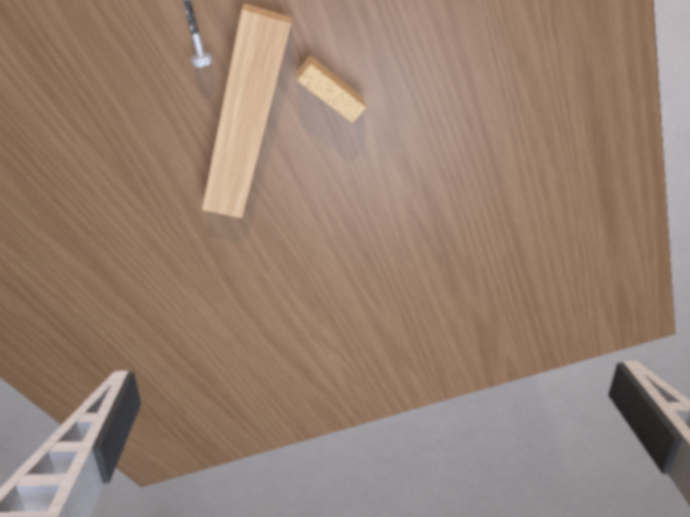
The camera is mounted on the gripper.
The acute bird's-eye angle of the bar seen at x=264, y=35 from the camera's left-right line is 72°.
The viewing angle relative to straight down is 40°.
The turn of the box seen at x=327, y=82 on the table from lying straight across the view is 41°.
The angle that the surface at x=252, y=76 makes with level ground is 0°.
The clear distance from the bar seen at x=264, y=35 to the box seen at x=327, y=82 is 14 millimeters.
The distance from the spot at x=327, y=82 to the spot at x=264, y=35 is 55 millimeters.
